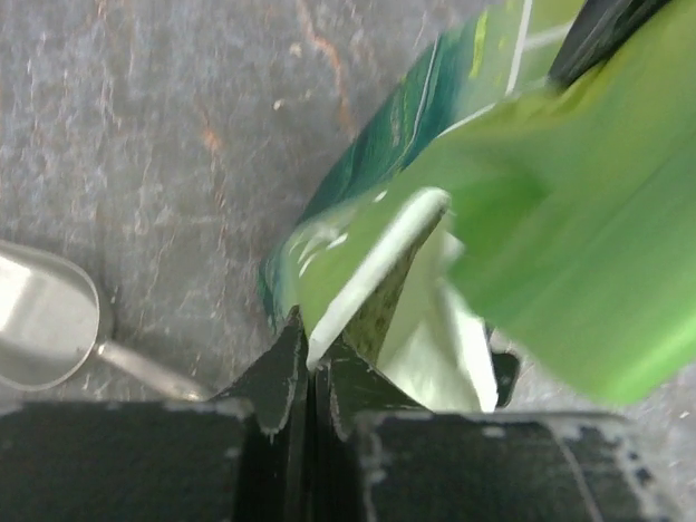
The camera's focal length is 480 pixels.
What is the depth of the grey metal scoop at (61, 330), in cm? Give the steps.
Physical size ~ 7.9 cm
Opposite edges: (17, 387), (95, 287)
Size in the image = sqrt((95 - 17)**2 + (387 - 287)**2) = 127 px
Distance from the camera = focal length * physical size / size in the image = 480 * 7.9 / 127 = 29.9 cm
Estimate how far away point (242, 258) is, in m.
0.341
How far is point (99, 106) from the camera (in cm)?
36.7
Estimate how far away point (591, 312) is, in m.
0.083
